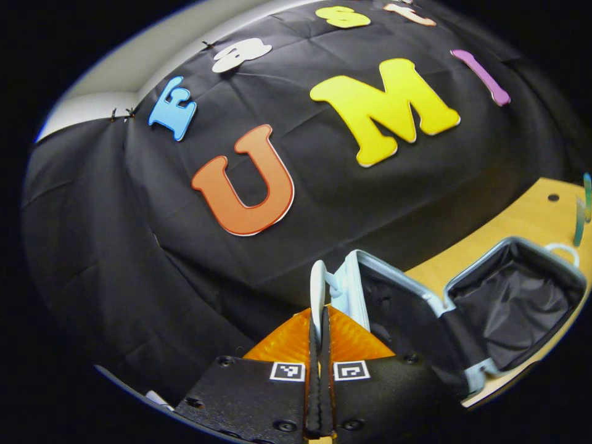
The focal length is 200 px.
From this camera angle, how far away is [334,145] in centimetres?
41.9

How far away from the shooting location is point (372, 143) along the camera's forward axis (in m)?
0.392

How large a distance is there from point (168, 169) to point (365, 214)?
67.2 cm

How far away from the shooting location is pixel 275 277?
0.541 metres

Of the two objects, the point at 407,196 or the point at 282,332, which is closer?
the point at 282,332

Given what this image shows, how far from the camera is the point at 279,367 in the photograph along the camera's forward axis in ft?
0.201

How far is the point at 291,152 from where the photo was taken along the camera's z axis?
45.0 cm

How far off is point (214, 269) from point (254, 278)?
5.54 inches

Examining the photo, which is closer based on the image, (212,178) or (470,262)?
(470,262)

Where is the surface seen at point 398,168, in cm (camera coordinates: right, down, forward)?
(23.3, -14.4, 39.1)

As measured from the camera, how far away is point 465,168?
34.0cm

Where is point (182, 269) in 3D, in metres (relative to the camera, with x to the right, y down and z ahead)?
(-0.399, 0.179, 0.578)

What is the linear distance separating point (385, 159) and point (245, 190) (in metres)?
0.360

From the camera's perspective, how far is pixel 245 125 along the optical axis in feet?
1.531

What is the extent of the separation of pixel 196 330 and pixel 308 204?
58.4 centimetres

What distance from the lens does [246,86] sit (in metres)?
0.439
